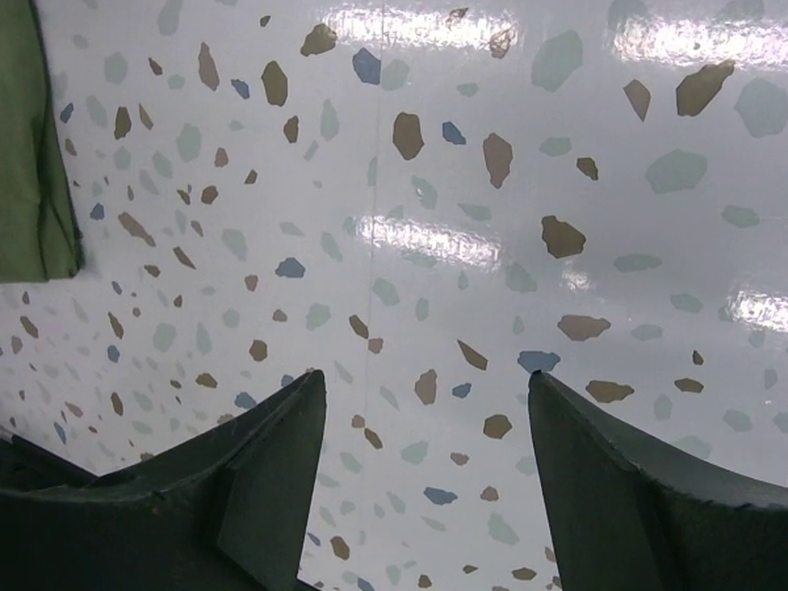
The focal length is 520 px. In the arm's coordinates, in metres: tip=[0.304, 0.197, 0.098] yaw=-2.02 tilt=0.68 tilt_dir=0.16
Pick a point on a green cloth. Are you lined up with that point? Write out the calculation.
Green cloth: pixel (40, 234)
Where the gripper would land, going straight down: (513, 301)
Offset right in the image ≈ -0.313 m
Offset up in the image ≈ 0.009 m
Image right, in the arm's axes = (cos(yaw), sin(yaw)) = (cos(-2.02), sin(-2.02)) = (-0.434, -0.901)
Image up, in the arm's axes = (-sin(yaw), cos(yaw)) = (0.901, -0.434)
Move = offset right × image right + offset up × image up = -0.313 × (-0.434, -0.901) + 0.009 × (0.901, -0.434) = (0.144, 0.278) m
Target = tip + move = (0.304, 0.197) + (0.144, 0.278) = (0.448, 0.475) m
Length of the move = √(0.144² + 0.278²) = 0.313 m
Lined up (within 0.02 m)? 0.313 ≥ 0.02, so no
